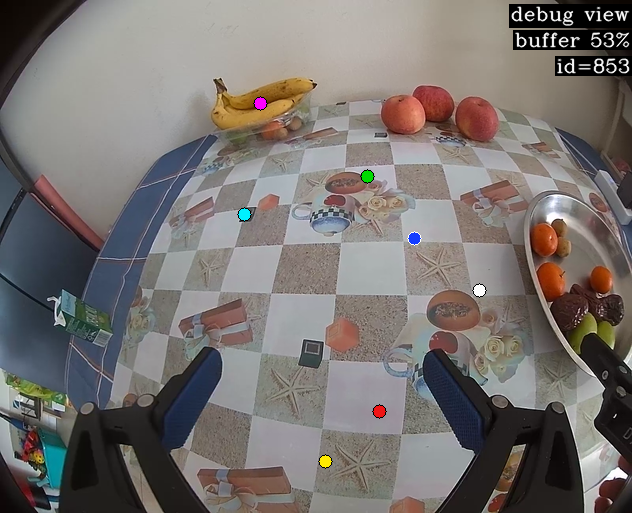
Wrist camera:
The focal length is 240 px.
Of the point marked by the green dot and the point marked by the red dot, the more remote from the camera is the point marked by the green dot.
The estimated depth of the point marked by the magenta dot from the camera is 353 millimeters.
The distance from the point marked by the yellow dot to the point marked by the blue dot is 227 millimeters.
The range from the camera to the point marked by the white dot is 194 millimeters.
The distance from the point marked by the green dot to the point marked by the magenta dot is 266 millimeters.
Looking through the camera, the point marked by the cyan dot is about 305 millimeters away.
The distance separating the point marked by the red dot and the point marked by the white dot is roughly 143 millimeters.
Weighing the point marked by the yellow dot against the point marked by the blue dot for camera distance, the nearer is the point marked by the yellow dot.
